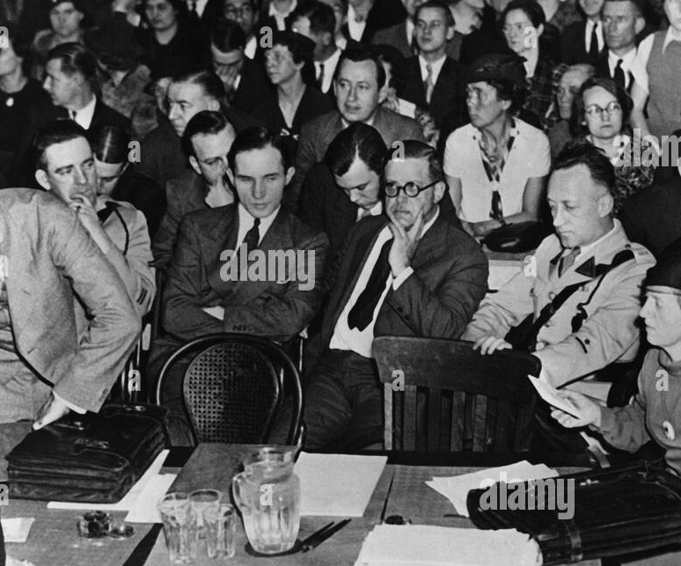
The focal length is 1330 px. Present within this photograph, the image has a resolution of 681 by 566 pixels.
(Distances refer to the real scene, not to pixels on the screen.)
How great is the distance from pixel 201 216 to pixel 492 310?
0.99 m

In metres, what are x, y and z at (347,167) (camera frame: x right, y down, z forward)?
(0.02, -0.37, 4.29)

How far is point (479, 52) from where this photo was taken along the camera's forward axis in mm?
5618

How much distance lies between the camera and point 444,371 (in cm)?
335

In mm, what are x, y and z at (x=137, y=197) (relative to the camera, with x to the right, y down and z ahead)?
(-737, -310, 4806)

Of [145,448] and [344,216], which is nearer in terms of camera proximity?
[145,448]

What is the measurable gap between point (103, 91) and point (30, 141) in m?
0.49

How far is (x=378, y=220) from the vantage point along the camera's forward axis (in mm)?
4091

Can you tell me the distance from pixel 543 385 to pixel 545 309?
0.66 m

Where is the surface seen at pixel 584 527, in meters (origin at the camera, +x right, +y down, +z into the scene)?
(0.46, 0.47, 2.55)

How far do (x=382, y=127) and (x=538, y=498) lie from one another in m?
2.33

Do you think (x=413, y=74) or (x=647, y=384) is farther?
(x=413, y=74)

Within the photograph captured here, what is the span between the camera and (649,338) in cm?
322

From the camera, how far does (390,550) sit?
252cm

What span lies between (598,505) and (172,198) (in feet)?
7.93

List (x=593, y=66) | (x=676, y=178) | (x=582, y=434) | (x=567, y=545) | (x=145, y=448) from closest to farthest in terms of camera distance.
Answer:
1. (x=567, y=545)
2. (x=145, y=448)
3. (x=582, y=434)
4. (x=676, y=178)
5. (x=593, y=66)

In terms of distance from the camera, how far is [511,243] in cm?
459

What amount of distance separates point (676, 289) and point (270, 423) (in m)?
1.09

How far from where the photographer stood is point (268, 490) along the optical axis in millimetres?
2552

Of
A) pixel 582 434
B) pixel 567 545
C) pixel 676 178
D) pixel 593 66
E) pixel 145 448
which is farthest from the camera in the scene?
pixel 593 66

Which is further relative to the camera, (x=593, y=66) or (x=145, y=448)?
(x=593, y=66)

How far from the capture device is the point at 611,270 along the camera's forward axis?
12.3 feet

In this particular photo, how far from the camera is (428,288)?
3940 millimetres
